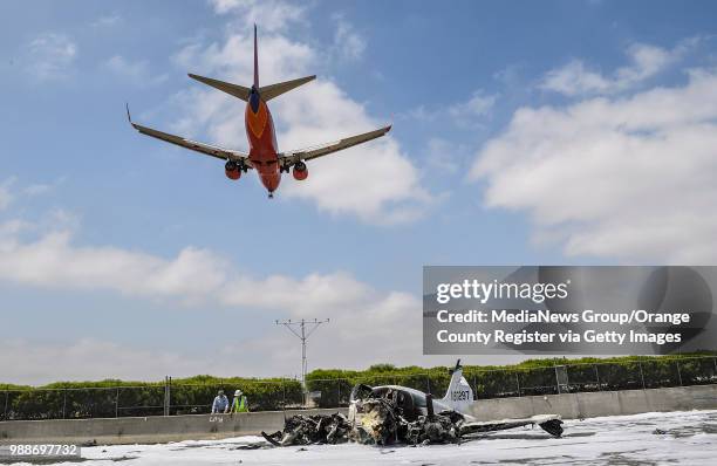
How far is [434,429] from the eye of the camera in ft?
56.2

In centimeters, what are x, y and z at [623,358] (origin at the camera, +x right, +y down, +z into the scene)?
(1544, 733, 3694)

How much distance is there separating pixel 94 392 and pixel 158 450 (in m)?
11.2

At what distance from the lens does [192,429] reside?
24250 millimetres

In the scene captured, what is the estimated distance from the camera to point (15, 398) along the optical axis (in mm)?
29875

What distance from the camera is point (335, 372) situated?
38562 mm

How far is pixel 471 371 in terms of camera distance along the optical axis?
34594 mm

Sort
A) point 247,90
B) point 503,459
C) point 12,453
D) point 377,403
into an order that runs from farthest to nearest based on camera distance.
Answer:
point 247,90, point 12,453, point 377,403, point 503,459

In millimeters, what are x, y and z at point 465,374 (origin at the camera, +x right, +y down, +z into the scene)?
(5849, 7702, 34625)

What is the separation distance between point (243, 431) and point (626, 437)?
13993 mm

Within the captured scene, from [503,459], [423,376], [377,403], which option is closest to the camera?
[503,459]

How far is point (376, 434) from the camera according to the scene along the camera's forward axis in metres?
16.8

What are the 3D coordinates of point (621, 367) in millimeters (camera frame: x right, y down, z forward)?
(14298, 7292, 34500)

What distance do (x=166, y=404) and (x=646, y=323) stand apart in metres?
30.5

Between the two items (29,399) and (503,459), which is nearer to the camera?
(503,459)

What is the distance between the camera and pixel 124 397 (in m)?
30.4

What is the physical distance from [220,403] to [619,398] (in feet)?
57.1

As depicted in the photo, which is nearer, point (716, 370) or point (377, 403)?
point (377, 403)

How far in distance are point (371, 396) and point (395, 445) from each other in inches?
58.1

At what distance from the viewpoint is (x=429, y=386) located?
32.9m

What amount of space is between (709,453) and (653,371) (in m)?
24.3

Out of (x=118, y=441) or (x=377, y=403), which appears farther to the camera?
(x=118, y=441)

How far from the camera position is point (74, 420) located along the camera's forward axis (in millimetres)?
23734
